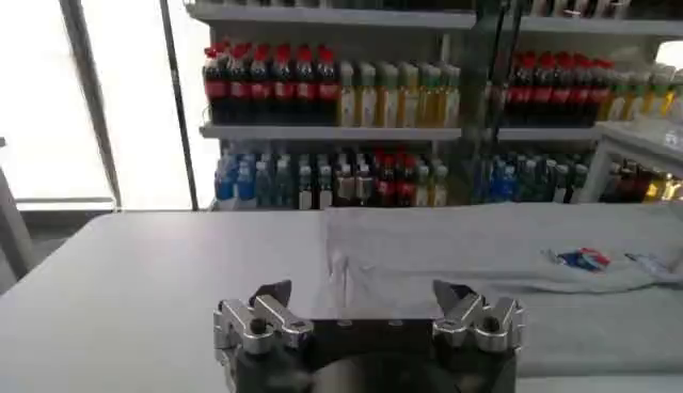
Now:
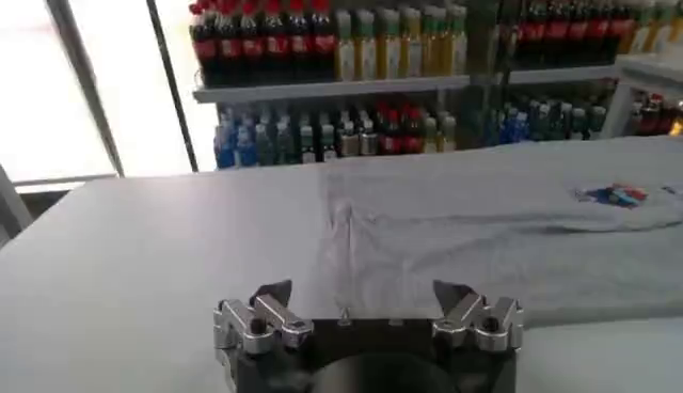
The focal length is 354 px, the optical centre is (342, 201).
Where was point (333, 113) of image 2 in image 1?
[331, 155]
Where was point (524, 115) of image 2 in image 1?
[512, 169]
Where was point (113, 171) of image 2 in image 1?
[110, 195]
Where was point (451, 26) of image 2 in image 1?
[446, 83]
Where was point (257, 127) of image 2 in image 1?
[258, 164]
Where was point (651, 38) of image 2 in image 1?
[627, 108]
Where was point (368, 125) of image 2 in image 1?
[364, 169]
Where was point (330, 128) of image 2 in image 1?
[328, 169]
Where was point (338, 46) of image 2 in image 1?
[340, 94]
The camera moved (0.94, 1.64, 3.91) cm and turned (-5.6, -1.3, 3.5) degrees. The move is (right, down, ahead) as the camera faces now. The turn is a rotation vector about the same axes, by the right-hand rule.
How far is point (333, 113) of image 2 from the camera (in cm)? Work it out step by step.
In image 1: (331, 155)
Lens distortion: small
Corrected for the turn = (331, 155) rotated by (5.6, 1.3, -3.5) degrees = (335, 120)
Parallax in y = 120 - 113 = 7 px, too small to triangulate
Depth by eye: about 135.0 cm
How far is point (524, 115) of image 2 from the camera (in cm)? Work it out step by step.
In image 1: (512, 169)
Lens distortion: small
Corrected for the turn = (512, 169) rotated by (5.6, 1.3, -3.5) degrees = (521, 122)
Parallax in y = 122 - 115 = 7 px, too small to triangulate
Depth by eye: about 124.2 cm
